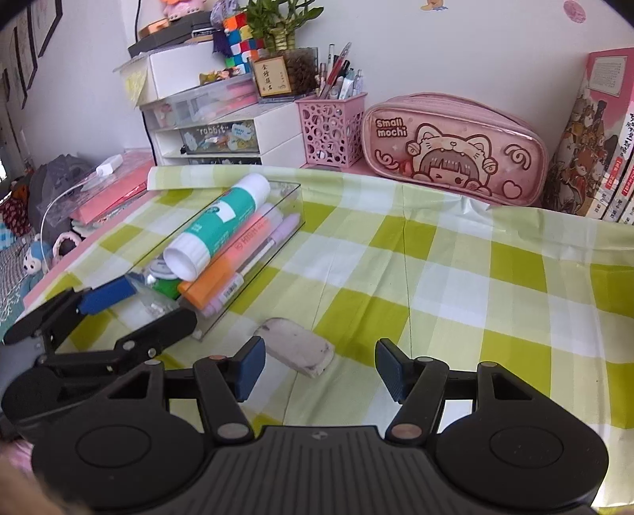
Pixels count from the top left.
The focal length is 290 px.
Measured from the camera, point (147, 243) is thirty-one centimetres away.
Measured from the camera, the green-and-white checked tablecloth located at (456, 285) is twenty-one centimetres away.
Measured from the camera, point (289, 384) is seventeen centimetres away.
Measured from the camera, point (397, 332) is nineteen centimetres away.
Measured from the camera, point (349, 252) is twenty-six centimetres away.
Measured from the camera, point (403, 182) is thirty-five centimetres away.
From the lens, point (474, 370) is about sixteen centimetres away.
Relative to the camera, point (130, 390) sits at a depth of seven centimetres.
